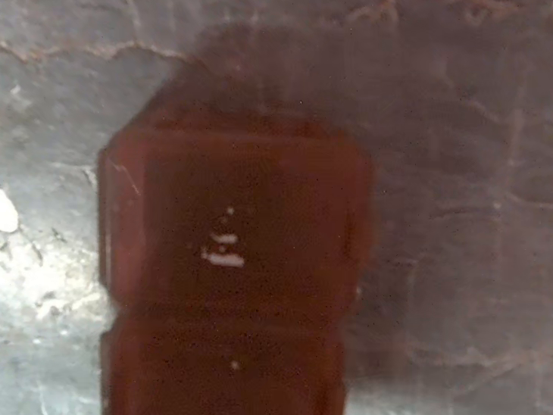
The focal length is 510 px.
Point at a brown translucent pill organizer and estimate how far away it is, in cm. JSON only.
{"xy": [233, 201], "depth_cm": 7.4}
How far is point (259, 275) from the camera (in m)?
0.078
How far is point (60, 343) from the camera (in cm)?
11.0
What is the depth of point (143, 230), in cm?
7.6
